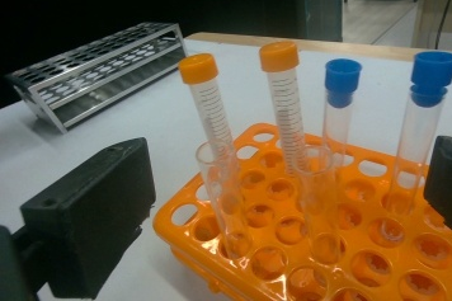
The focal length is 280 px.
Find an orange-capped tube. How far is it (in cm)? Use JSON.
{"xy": [279, 56], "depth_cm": 14.3}
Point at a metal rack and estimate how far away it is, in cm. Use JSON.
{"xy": [79, 81], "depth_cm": 38.8}
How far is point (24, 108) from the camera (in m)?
0.48
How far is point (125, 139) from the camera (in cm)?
35.1
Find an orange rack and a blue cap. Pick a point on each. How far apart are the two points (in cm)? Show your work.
Orange rack: at (431, 267), depth ~ 12.6 cm
Blue cap: at (343, 69), depth ~ 12.9 cm
Gap in the image plane ~ 10.0 cm
Depth gap = 12.9 - 12.6 = 0.3 cm
Straight-line distance = sqrt(gap in the image plane**2 + depth gap**2) = sqrt(10.0**2 + 0.3**2) = 10.0 cm
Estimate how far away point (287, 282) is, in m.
0.13
